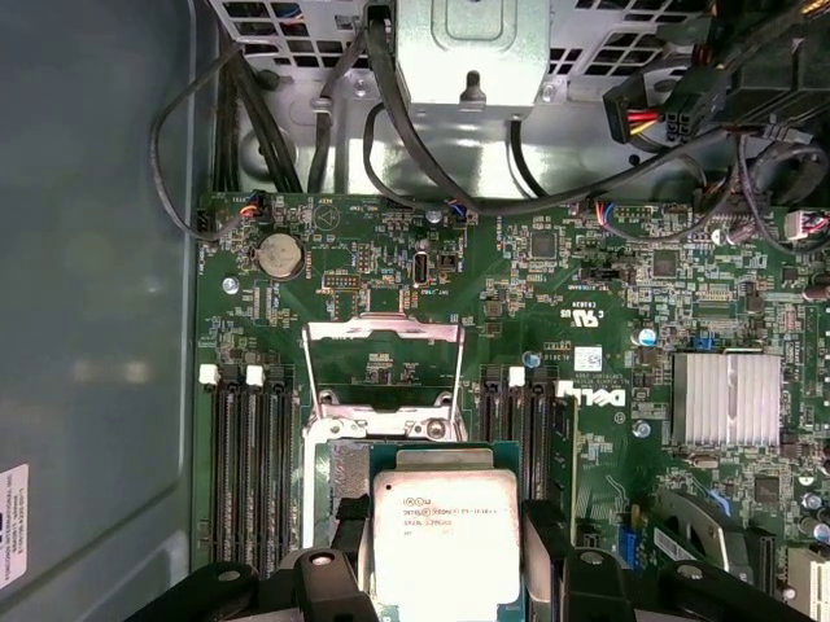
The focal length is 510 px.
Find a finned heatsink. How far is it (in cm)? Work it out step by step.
Position in the image: (732, 397)
Endpoints: (726, 353), (726, 446)
Size in the image = 446 - 353 = 93 px
Actual size: about 4.3 cm
Distance = focal length * actual size / size in the image = 510 * 4.3 / 93 = 23.6 cm
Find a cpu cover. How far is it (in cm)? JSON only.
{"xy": [385, 327], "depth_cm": 24.0}
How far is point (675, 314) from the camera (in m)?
0.243
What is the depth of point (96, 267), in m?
0.166
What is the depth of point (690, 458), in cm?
24.1
